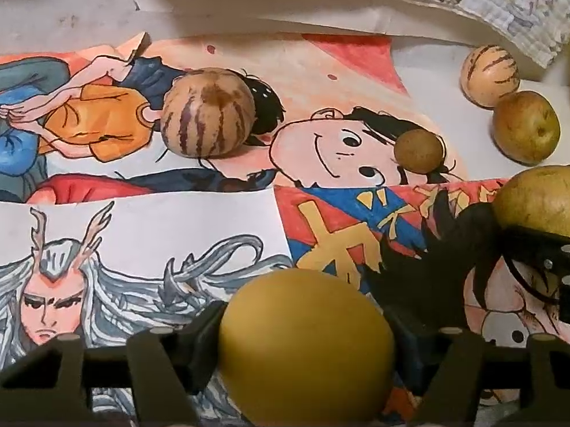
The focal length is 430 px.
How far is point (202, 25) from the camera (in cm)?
28.2
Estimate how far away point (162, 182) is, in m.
0.215
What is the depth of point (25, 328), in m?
0.142
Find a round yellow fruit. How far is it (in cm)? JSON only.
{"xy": [306, 348], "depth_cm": 11.1}
